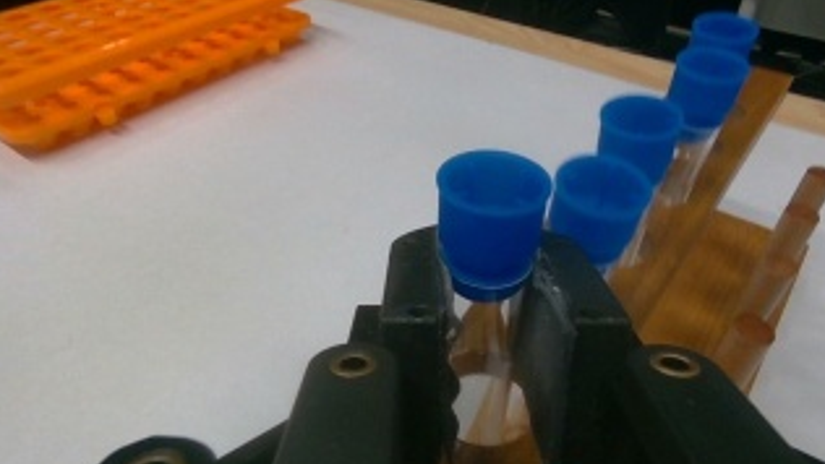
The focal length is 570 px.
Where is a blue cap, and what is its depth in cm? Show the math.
Location: (492, 183)
Endpoints: (493, 152), (493, 298)
Span in the image = 298 - 152 = 146 px
Actual span ~ 2.2 cm
Distance from the camera = focal length * actual span / span in the image = 570 * 2.2 / 146 = 8.6 cm
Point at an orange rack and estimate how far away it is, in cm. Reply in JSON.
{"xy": [45, 69], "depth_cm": 32.5}
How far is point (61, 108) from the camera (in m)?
0.342
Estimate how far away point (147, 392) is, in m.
0.216
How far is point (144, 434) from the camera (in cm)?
20.3
